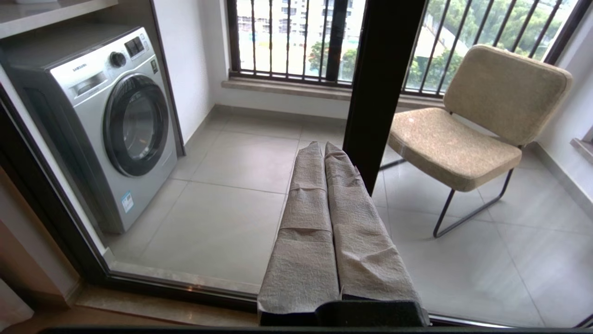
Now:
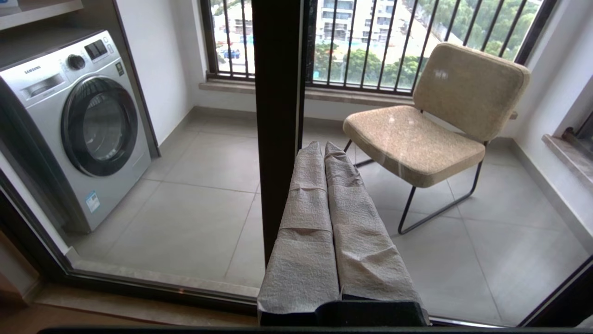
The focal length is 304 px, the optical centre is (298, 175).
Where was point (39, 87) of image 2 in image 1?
[85, 85]
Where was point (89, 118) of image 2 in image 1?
[126, 116]
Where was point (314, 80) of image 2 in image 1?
[338, 80]
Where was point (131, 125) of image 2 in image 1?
[163, 123]
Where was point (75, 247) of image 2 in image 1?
[111, 247]
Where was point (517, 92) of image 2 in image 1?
[558, 97]
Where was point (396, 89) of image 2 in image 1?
[422, 90]
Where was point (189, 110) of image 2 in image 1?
[210, 108]
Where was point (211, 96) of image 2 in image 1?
[233, 94]
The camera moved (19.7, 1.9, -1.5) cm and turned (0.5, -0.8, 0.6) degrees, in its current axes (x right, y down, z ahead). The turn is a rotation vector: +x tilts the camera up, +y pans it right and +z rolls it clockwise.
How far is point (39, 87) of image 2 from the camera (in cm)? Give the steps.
Same point in image 1: (85, 85)
Lens distortion: small
Without the rotation = (85, 85) rotated by (-0.5, 0.8, -0.6) degrees = (91, 91)
Disparity in x = 91 − 39 = 52 px
Pixels from centre = 91 − 298 = -207 px
Depth = (focal length × move right − pixels from centre × move ahead) ÷ disparity = (304 × 19.7 − (-207) × (-1.5)) ÷ 52 = (5988.8 − 310.5) ÷ 52 = 5678.3 ÷ 52 = 109.2 cm
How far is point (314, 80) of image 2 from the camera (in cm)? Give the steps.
Same point in image 1: (338, 80)
Lens distortion: small
Without the rotation = (338, 80) rotated by (-0.5, 0.8, -0.6) degrees = (341, 82)
Disparity in x = 341 − 314 = 27 px
Pixels from centre = 341 − 298 = 43 px
Depth = (focal length × move right − pixels from centre × move ahead) ÷ disparity = (304 × 19.7 − 43 × (-1.5)) ÷ 27 = (5988.8 − (-64.5)) ÷ 27 = 6053.3 ÷ 27 = 224.2 cm
